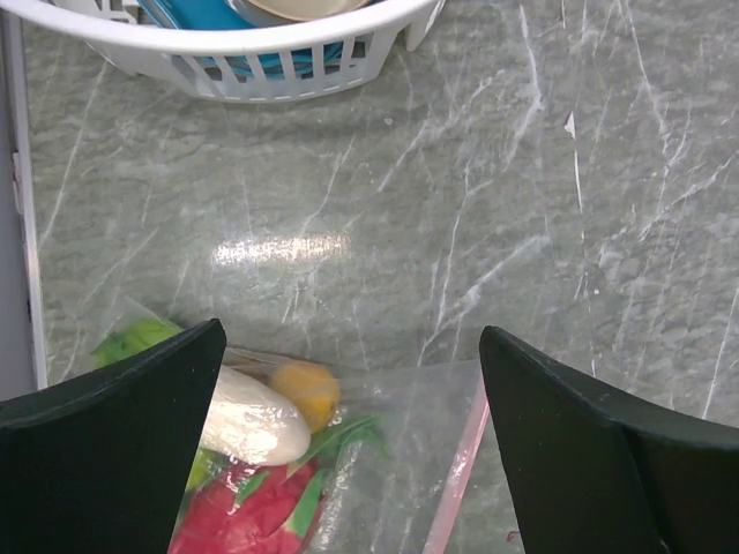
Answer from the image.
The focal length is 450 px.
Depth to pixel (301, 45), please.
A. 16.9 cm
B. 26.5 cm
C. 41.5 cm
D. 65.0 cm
B.
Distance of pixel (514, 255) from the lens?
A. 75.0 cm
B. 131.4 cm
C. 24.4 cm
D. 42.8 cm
D.
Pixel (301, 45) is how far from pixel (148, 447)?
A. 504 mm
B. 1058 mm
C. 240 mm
C.
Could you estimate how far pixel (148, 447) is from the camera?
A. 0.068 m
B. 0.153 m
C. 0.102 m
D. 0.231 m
C.
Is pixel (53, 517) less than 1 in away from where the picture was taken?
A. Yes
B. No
B.
